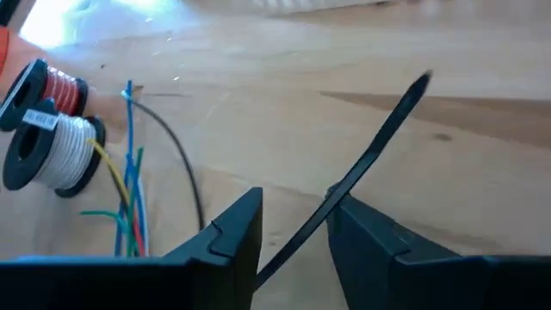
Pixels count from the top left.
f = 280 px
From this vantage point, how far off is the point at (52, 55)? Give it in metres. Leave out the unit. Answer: 0.280
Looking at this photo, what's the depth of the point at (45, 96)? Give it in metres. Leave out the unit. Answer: 0.205
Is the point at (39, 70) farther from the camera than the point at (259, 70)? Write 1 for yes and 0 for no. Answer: 1
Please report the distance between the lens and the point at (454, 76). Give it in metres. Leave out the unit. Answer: 0.099
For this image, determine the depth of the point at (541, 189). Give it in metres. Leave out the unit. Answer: 0.080
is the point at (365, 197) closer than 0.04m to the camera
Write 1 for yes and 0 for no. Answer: 0
